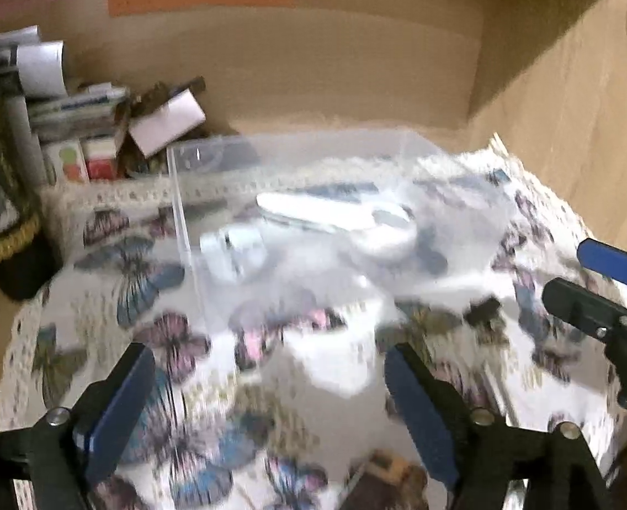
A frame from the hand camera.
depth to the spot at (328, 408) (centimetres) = 18
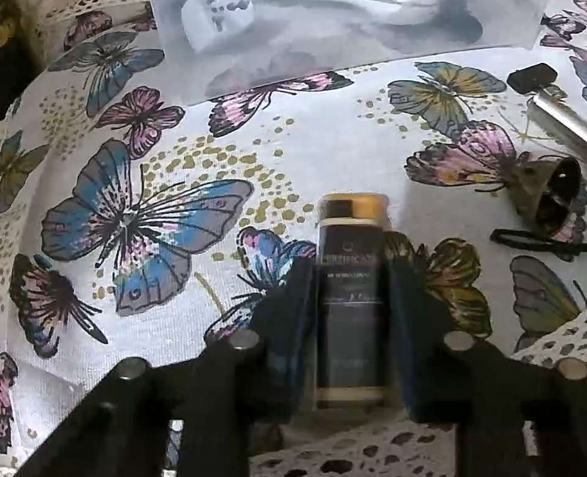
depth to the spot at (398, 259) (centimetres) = 11
